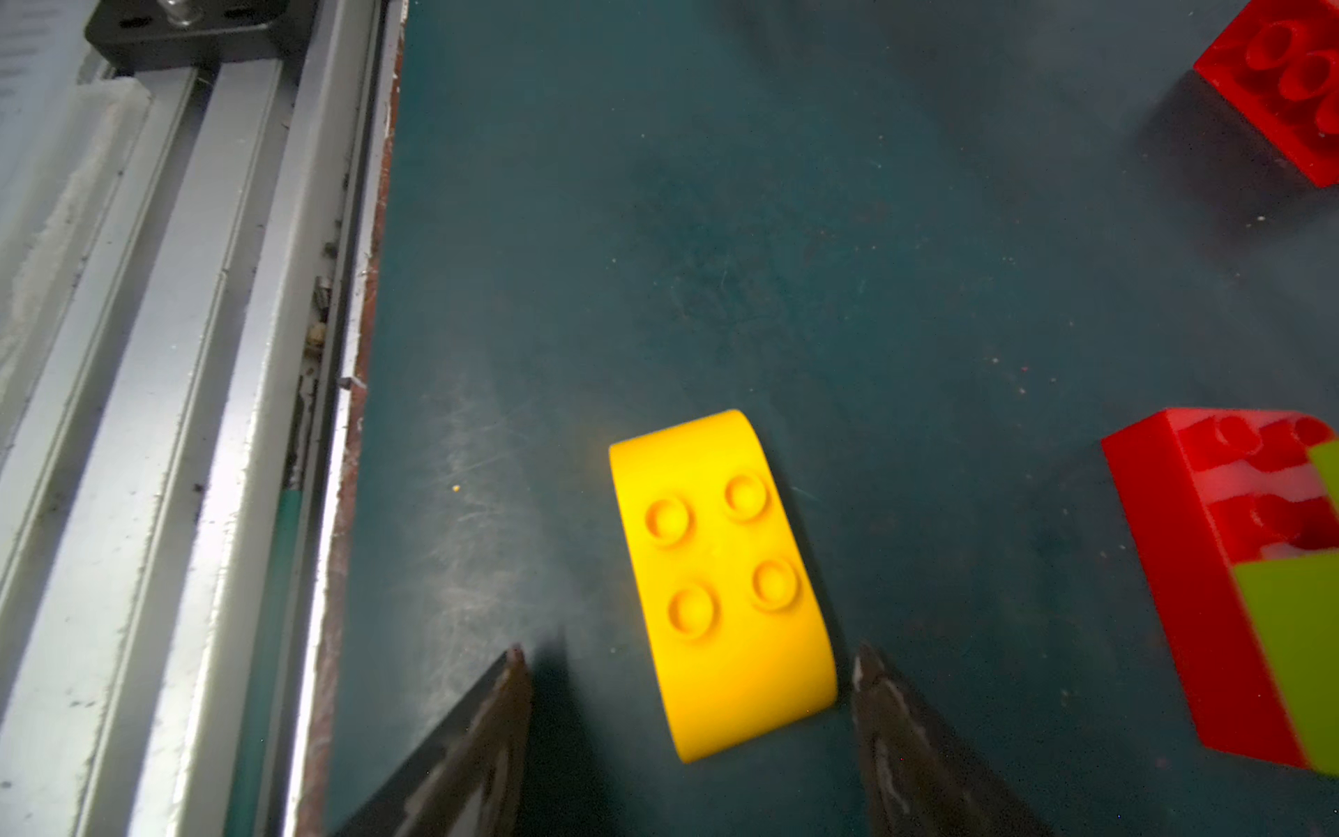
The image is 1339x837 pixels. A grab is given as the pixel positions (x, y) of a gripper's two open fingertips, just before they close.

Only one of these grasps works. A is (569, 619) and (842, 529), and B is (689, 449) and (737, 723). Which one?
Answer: A

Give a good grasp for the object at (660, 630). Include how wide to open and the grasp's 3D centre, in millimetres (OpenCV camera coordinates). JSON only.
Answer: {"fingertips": [[591, 613], [823, 533]], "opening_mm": 55, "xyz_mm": [8, 33, 106]}

